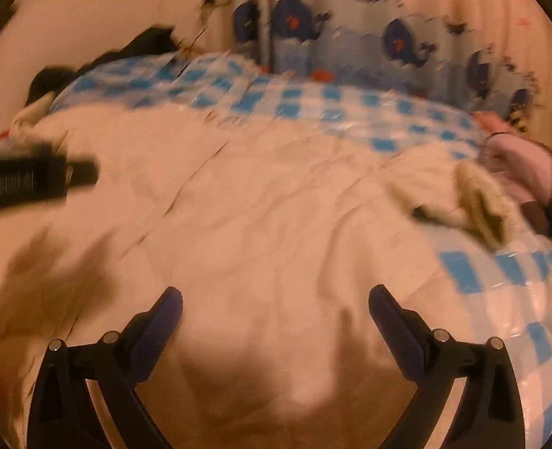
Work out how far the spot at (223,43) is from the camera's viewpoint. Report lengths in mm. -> Its depth is about 747 mm.
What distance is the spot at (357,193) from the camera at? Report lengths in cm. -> 23.3 cm from the camera.
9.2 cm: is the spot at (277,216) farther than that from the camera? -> Yep.
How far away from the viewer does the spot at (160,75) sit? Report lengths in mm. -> That's 449 mm.
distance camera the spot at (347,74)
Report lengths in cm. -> Looks like 74.1 cm.
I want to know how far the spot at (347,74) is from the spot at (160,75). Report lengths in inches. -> My estimate is 26.9 in.
